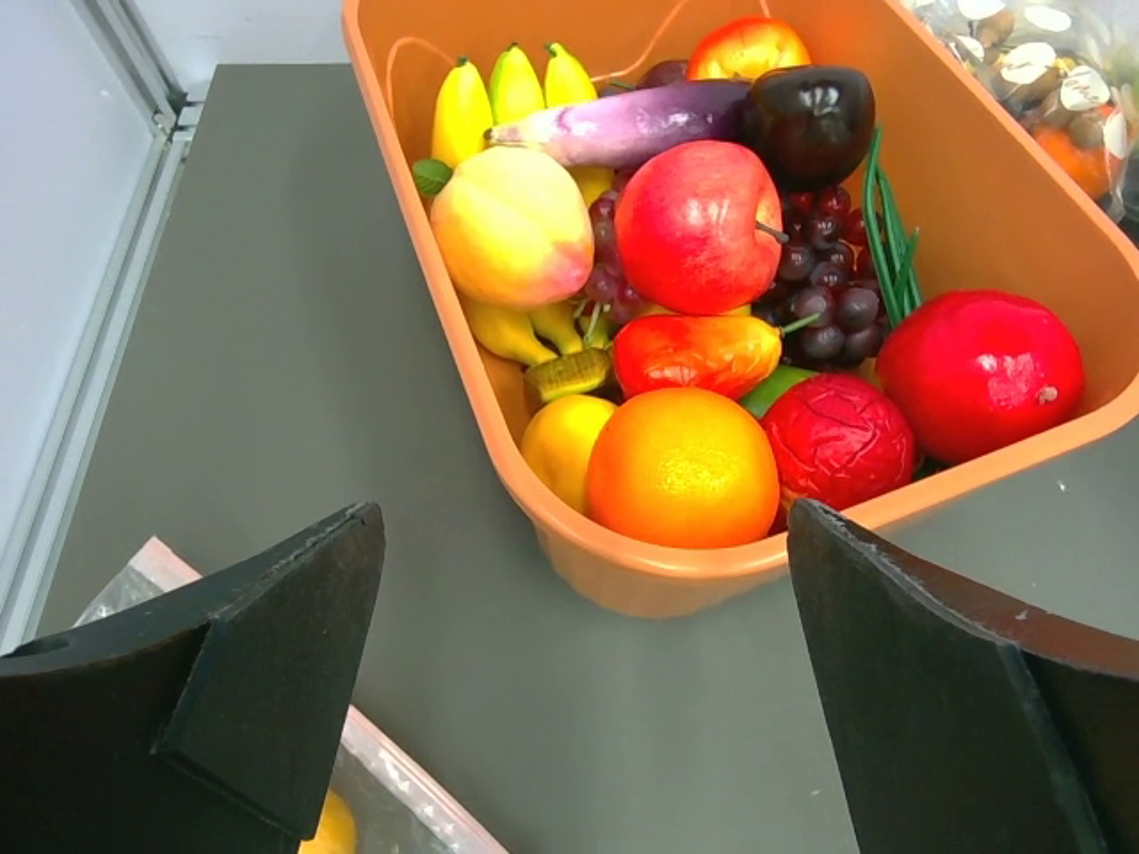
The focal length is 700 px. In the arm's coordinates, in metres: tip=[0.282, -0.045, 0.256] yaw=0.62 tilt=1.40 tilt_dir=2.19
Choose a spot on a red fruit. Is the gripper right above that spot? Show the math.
Red fruit: at (983, 369)
Spot straight below the gripper: (573, 702)
Offset right in the picture ≈ 0.157 m
Offset up in the picture ≈ 0.097 m
Picture right, in the arm's axes = (cos(yaw), sin(yaw)) = (cos(0.62), sin(0.62)) = (0.814, 0.581)
Picture up, in the arm's axes = (-sin(yaw), cos(yaw)) = (-0.581, 0.814)
Move = offset right × picture right + offset up × picture up = 0.157 × (0.814, 0.581) + 0.097 × (-0.581, 0.814) = (0.071, 0.170) m
Goal = tip + move = (0.282, -0.045) + (0.071, 0.170) = (0.353, 0.125) m
Length of the move = √(0.071² + 0.170²) = 0.184 m
Lined up (within 0.02 m)? 0.184 ≥ 0.02, so no
